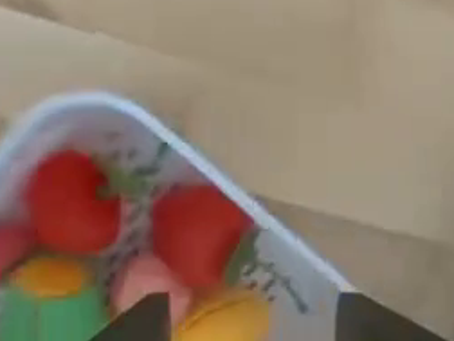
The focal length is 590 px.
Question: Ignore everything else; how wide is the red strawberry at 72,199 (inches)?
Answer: 1.3in

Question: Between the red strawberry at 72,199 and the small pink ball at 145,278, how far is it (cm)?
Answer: 4.5cm

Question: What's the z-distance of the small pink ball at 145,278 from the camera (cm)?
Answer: 23.7cm

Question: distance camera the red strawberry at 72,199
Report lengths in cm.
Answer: 21.9cm

